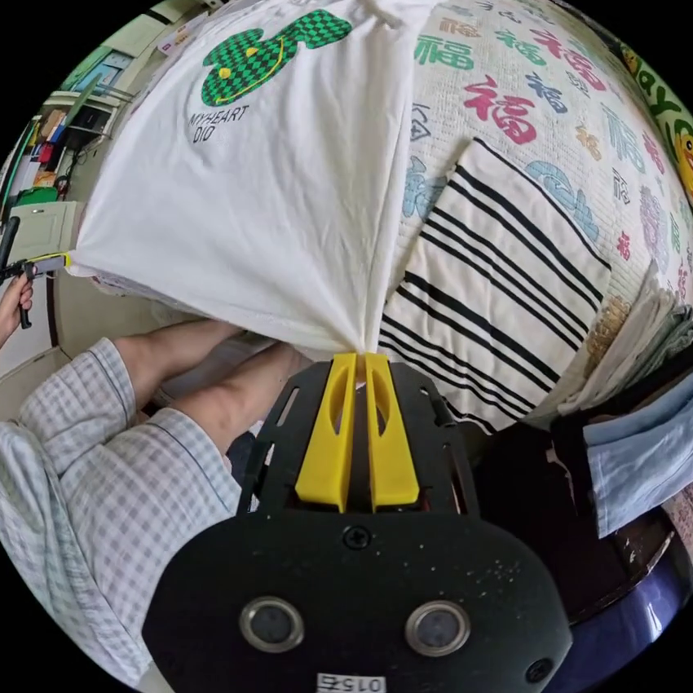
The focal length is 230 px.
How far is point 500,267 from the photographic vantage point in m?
0.304

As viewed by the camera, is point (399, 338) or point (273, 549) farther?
point (399, 338)

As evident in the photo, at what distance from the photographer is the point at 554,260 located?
28.0 centimetres

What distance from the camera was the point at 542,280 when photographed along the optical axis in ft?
0.970

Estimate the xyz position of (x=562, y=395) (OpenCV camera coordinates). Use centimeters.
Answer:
(48.0, 10.0, 36.1)

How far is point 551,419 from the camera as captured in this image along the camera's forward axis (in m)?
0.415

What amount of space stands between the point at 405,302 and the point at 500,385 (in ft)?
0.790

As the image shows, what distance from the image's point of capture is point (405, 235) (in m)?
0.320

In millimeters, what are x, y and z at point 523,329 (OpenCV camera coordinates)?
(304, -34, 325)

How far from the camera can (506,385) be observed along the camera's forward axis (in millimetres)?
360

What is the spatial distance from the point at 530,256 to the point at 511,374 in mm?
212

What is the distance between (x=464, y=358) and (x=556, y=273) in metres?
0.235

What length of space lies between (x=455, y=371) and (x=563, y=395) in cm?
30.8

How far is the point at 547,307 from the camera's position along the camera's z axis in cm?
30.7

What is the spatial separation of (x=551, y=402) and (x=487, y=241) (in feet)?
1.267

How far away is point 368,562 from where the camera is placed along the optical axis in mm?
37

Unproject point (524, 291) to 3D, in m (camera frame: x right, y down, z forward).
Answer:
(0.295, -0.097, 0.308)

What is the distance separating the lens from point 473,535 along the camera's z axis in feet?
0.124

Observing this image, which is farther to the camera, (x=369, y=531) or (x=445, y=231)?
(x=445, y=231)

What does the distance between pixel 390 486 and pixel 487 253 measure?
0.368 meters
